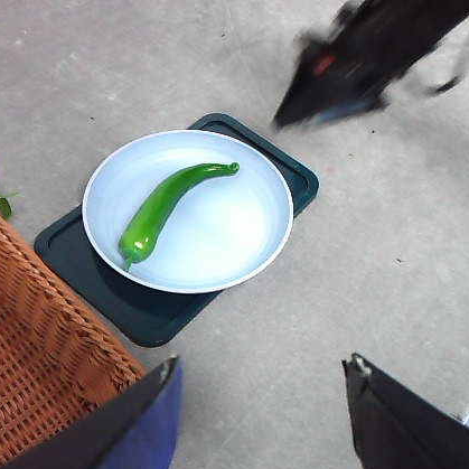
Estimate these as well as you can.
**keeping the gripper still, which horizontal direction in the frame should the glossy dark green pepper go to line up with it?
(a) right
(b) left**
a

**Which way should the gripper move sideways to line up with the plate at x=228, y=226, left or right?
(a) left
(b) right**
a

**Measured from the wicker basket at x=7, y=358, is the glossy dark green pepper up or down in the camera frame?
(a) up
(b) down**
a

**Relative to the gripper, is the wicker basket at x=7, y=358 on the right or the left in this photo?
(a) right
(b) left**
b

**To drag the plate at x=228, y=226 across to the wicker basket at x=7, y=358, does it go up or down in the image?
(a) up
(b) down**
b

